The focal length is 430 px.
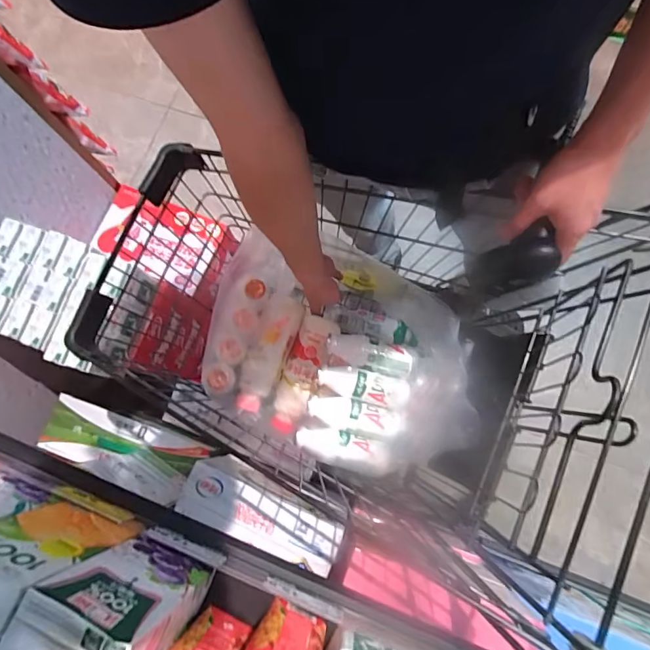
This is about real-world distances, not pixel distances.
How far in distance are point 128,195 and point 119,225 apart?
8.0 centimetres

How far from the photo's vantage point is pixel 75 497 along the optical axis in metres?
0.49

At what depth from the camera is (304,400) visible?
2.292 ft

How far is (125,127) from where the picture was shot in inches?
59.81

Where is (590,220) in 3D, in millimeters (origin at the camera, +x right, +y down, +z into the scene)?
(249, -98, 406)

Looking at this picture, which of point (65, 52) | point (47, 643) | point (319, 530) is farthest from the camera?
point (65, 52)

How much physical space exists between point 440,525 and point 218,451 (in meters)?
0.47

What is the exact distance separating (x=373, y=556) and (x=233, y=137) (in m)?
0.54

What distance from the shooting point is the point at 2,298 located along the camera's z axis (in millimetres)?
747

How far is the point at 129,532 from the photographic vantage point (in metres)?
0.46

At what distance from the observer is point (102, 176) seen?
976 mm

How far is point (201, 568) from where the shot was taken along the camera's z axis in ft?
1.47

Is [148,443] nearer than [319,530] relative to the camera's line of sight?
No

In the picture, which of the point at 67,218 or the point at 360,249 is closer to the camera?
the point at 360,249

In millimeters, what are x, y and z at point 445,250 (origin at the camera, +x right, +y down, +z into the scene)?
(180, -111, 647)

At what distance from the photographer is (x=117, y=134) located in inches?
59.52

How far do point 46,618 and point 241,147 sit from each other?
15.39 inches

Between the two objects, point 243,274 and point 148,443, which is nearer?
point 243,274

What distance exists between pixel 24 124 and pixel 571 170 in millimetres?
855

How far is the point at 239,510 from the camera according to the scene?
0.69 meters

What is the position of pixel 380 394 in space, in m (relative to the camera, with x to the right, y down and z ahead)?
(0.084, 0.105, 0.649)

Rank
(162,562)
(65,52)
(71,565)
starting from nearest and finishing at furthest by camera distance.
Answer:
(71,565)
(162,562)
(65,52)

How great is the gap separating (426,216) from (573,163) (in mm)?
209
